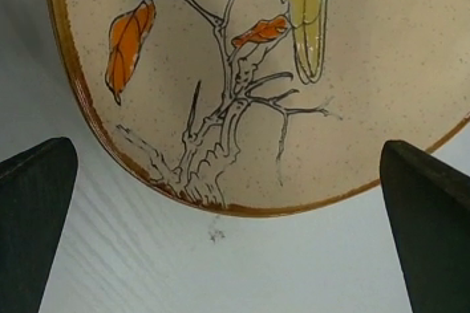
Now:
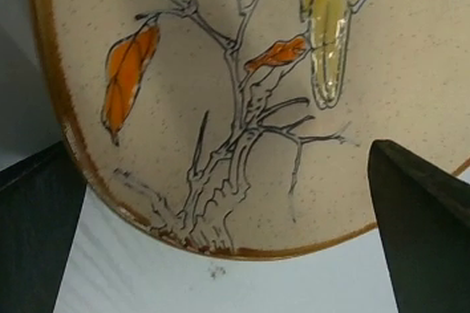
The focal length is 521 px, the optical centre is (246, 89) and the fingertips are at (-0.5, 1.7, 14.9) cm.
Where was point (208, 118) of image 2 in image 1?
[201, 87]
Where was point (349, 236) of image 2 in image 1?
[333, 200]
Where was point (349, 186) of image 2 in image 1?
[334, 155]
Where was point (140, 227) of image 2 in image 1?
[139, 178]
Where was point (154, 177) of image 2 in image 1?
[152, 135]
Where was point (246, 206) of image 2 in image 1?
[236, 167]
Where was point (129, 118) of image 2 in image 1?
[130, 82]
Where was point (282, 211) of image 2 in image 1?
[270, 174]
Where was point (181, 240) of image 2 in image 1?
[176, 193]
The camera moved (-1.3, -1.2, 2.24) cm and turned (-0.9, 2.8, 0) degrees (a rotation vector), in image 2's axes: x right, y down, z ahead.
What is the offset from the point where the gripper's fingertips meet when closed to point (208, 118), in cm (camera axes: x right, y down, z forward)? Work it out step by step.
In image 1: (201, 87)
Lens distortion: small
With the camera's turn undone = (201, 87) rotated by (0.9, -2.8, 0) degrees = (175, 79)
Disparity in y = 79 - 118 = -39 px
Pixels from centre = 79 - 89 = -10 px
Depth = (focal length × move down - pixels from centre × move ahead) / disparity = (521 × (-1.2) - (-10) × 2.24) / (-39) = (-625.2 - (-22.4)) / (-39) = -602.8 / (-39) = 15.5 cm
Right of the camera = (x - centre x) × depth / focal length = (208 - 246) × 15.5 / 521 = -1.1 cm
Down from the camera = (y - centre y) × depth / focal length = (118 - 89) × 15.5 / 521 = 0.9 cm
Offset = (right, down, depth) - fingertips = (-1.1, 0.9, 15.5) - (-0.5, 1.7, 14.9) = (-0.6, -0.8, 0.6) cm
Between the fingers? maybe
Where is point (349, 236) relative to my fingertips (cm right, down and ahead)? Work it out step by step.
In image 1: (333, 200)
Lens distortion: small
With the camera's turn undone = (333, 200) rotated by (0.9, -2.8, 0) degrees = (307, 191)
Disparity in y = 191 - 236 = -45 px
Pixels from centre = 191 - 89 = 102 px
Depth = (focal length × move down - pixels from centre × move ahead) / disparity = (521 × (-1.2) - 102 × 2.24) / (-45) = (-625.2 - 228.48) / (-45) = -853.68 / (-45) = 19.0 cm
Right of the camera = (x - centre x) × depth / focal length = (349 - 246) × 19.0 / 521 = 3.8 cm
Down from the camera = (y - centre y) × depth / focal length = (236 - 89) × 19.0 / 521 = 5.4 cm
Offset = (right, down, depth) - fingertips = (3.8, 5.4, 19.0) - (-0.5, 1.7, 14.9) = (4.3, 3.7, 4.1) cm
Between the fingers? no
